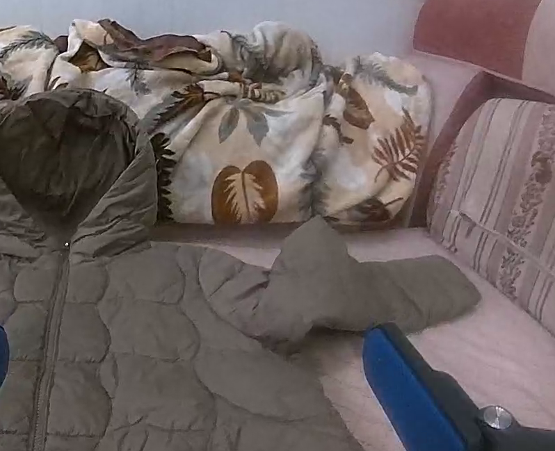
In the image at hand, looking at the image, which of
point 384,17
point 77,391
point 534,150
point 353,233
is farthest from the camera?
point 384,17

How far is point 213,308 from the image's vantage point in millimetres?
505

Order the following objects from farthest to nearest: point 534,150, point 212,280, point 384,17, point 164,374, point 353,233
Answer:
1. point 384,17
2. point 353,233
3. point 534,150
4. point 212,280
5. point 164,374

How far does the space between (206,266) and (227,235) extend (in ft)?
0.488

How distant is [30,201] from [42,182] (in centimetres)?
3.5

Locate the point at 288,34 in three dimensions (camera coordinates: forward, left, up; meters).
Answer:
(0.828, -0.035, 0.394)

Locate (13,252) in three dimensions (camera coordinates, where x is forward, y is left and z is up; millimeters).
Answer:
(500, 355, -42)

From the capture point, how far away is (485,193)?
74.0cm

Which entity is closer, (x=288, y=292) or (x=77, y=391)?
(x=77, y=391)

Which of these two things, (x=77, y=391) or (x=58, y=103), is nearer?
(x=77, y=391)

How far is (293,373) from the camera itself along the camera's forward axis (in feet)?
1.345

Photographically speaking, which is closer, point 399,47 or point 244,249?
point 244,249

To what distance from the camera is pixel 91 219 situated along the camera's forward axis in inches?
21.91

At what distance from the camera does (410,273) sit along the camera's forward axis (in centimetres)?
63.0

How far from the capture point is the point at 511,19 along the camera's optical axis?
2.343 feet

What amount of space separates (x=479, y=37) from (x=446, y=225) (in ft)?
1.370

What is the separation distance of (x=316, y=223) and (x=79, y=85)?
470 millimetres

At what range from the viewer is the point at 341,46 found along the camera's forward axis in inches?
39.39

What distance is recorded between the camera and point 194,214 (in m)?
0.694

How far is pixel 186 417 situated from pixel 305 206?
44.8 cm

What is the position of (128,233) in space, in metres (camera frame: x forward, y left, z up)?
(0.574, 0.209, -0.012)

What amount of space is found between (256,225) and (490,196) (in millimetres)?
441

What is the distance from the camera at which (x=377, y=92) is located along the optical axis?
33.67 inches
